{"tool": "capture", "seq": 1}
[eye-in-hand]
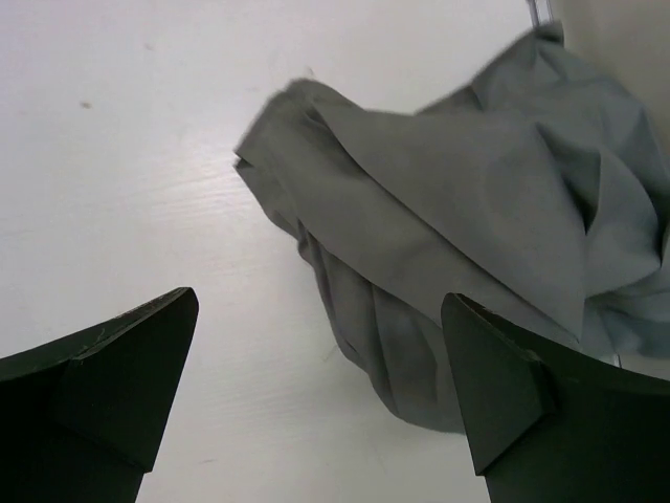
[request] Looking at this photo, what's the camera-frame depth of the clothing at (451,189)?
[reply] 27.4 centimetres, roughly.
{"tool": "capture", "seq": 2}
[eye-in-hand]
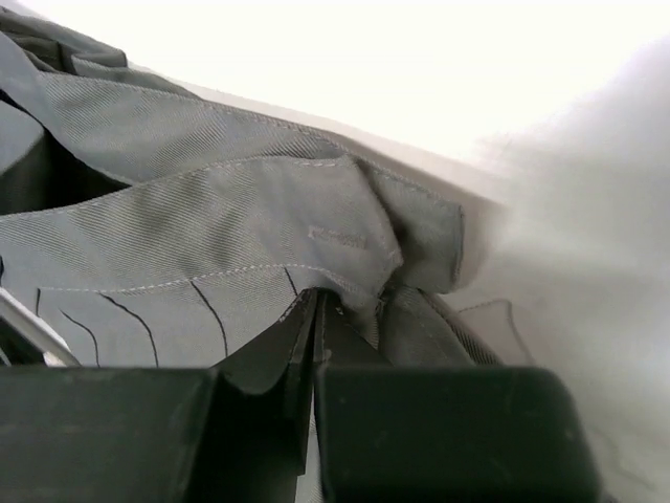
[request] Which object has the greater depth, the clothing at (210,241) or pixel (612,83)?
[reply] Probably the clothing at (210,241).
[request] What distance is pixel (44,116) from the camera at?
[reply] 19.8 centimetres or so.
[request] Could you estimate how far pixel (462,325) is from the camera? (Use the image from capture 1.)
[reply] It's roughly 12.8 centimetres from the lens.
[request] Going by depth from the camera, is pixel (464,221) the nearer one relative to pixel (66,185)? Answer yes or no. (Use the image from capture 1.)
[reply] yes
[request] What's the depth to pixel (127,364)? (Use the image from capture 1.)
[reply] I'd estimate 10.1 centimetres.
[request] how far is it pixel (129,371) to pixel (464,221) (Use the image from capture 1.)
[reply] It's about 22.3 centimetres.
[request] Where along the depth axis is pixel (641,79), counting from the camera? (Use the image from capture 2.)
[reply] Somewhere near 8.2 centimetres.
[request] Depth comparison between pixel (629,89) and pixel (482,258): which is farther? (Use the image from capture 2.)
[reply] Pixel (482,258) is deeper.
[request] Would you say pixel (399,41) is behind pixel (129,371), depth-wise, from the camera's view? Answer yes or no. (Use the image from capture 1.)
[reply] yes
